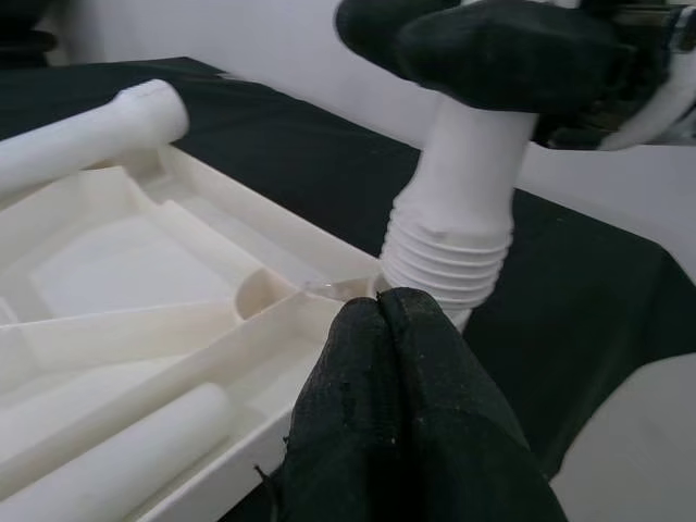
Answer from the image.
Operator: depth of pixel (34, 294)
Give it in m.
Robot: From where the picture was taken, pixel (34, 294) is about 0.272 meters away.
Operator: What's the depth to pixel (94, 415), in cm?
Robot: The depth of pixel (94, 415) is 18.0 centimeters.
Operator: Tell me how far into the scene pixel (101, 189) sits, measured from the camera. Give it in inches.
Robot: Pixel (101, 189) lies at roughly 13.7 inches from the camera.
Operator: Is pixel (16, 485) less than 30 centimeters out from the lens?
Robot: Yes
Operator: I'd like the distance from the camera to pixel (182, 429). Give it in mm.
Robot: The estimated depth of pixel (182, 429) from the camera is 176 millimeters.
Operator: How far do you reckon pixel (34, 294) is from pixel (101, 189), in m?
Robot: The segment joining pixel (34, 294) and pixel (101, 189) has a length of 0.109 meters.
